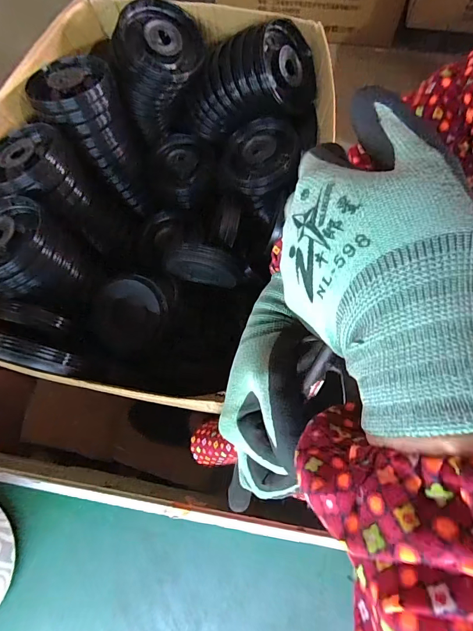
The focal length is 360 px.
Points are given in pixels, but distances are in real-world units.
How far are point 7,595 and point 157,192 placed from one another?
0.71m

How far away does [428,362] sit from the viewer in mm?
126

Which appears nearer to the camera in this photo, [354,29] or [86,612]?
[86,612]

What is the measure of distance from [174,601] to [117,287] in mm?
460

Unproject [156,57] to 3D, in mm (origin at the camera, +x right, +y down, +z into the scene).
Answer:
(-145, -478, 671)

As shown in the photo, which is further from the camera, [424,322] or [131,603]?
[131,603]

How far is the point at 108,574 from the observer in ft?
1.43

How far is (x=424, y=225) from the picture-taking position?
13.0 cm

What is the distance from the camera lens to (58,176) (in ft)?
2.10

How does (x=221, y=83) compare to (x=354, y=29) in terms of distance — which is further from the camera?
(x=354, y=29)

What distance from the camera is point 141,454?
853 millimetres

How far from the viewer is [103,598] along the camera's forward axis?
431 millimetres

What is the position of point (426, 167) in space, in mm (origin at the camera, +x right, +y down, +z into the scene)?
(75, -58, 136)

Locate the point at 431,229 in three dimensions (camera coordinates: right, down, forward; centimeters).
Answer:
(7.2, -3.2, 12.9)

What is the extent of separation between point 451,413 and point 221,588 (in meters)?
0.42

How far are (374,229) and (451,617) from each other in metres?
0.13

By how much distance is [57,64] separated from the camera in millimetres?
677

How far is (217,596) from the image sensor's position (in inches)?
16.47

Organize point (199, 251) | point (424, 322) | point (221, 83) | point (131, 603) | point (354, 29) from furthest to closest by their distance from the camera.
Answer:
point (354, 29)
point (221, 83)
point (199, 251)
point (131, 603)
point (424, 322)

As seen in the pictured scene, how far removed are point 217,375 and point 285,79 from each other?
0.56 m

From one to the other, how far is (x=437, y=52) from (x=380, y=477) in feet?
8.34

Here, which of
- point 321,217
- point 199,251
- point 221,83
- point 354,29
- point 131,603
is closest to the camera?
point 321,217

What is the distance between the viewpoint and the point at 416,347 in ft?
0.42
